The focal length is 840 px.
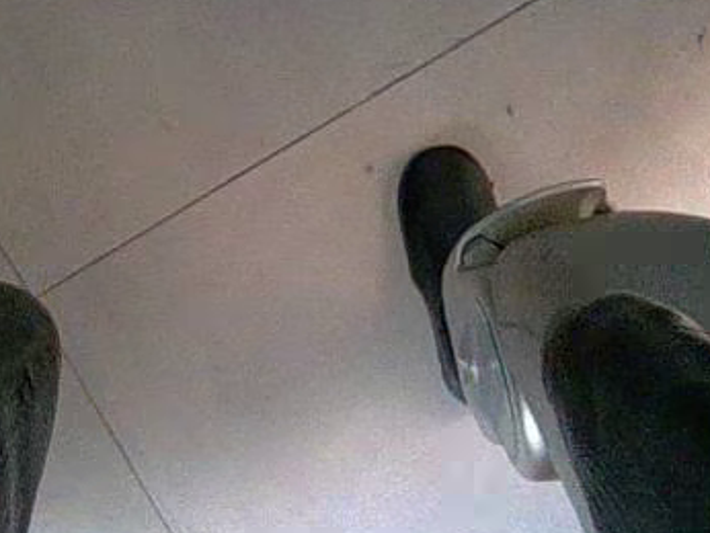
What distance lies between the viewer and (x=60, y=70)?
621 millimetres

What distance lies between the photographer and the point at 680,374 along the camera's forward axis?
83mm

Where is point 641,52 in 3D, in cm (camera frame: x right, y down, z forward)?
(20.0, -15.1, 62.5)

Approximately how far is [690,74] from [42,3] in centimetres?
47.5

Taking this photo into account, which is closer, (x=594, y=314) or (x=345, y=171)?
(x=594, y=314)

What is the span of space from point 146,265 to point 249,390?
0.413ft

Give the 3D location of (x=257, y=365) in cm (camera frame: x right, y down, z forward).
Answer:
(-7.6, 7.7, 64.6)

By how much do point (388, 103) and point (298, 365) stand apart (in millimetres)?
208

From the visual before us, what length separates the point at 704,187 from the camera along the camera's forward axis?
0.630m

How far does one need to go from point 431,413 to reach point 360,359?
6.8 centimetres

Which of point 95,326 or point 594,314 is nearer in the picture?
point 594,314

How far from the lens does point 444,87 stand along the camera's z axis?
62.6 cm

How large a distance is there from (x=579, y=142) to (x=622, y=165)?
3.5 centimetres

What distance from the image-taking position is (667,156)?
2.064 feet

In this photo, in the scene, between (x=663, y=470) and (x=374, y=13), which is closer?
(x=663, y=470)

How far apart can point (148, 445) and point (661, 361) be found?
2.022ft

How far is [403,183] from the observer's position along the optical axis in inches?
24.69

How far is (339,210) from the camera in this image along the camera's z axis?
63.3cm

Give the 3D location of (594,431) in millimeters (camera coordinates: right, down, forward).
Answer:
(26, 18, 97)

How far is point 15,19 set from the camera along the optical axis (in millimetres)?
616

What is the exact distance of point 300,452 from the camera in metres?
0.653

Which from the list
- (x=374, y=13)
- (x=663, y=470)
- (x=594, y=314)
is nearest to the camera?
(x=663, y=470)

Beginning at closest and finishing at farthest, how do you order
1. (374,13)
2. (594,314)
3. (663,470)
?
(663,470) → (594,314) → (374,13)
